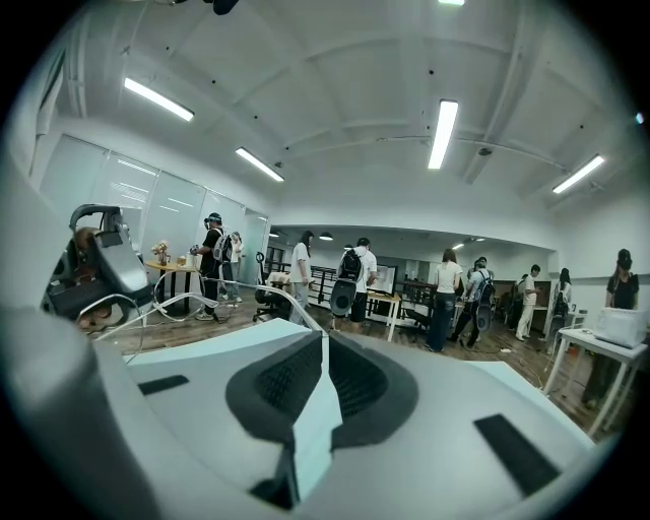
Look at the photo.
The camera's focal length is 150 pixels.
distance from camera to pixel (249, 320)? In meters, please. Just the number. 2.39
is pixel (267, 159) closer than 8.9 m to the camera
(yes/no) yes
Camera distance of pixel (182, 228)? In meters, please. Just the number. 2.75
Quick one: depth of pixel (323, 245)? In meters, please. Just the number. 6.26
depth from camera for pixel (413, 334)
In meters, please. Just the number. 2.36
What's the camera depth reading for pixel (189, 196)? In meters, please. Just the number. 2.77
